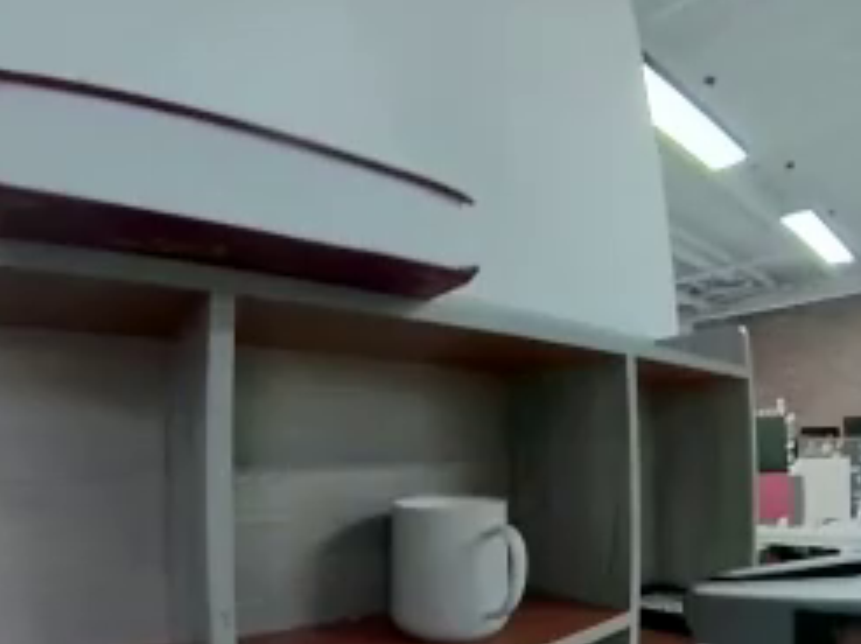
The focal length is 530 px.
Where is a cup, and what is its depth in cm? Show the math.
Position in the image: (453, 565)
Opposite edges: (390, 570), (526, 570)
Span in the image = 526 - 390 = 136 px
Real span ≈ 9.2 cm
Distance from the camera = focal length * real span / span in the image = 530 * 9.2 / 136 = 35.9 cm
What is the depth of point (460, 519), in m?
0.337
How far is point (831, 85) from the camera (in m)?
2.104
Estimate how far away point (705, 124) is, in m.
1.901
